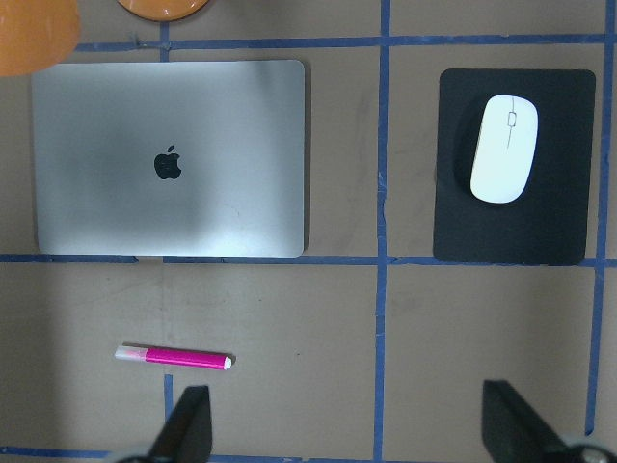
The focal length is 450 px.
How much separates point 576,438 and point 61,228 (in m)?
0.633

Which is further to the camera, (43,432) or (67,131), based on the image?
(43,432)

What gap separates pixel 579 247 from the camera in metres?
0.486

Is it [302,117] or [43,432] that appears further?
[43,432]

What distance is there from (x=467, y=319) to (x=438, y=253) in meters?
0.082

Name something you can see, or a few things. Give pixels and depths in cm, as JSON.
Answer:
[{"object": "notebook", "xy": [97, 192], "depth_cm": 50.2}, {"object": "pen", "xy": [173, 357], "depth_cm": 51.2}, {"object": "mouse", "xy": [503, 148], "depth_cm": 45.9}]

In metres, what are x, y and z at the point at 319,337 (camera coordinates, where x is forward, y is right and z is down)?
(0.508, 0.006, 0.124)

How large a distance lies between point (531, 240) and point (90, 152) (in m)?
0.499

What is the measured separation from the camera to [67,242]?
0.508 m

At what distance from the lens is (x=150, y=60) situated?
49.3cm

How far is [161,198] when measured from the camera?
1.636ft

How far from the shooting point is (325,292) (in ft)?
1.652

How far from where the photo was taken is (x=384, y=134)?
487 millimetres

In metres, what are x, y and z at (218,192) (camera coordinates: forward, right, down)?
(0.496, -0.107, -0.040)

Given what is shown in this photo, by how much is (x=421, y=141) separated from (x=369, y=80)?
87mm

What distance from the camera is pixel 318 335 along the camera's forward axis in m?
0.508

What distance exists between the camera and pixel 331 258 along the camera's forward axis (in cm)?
50.0
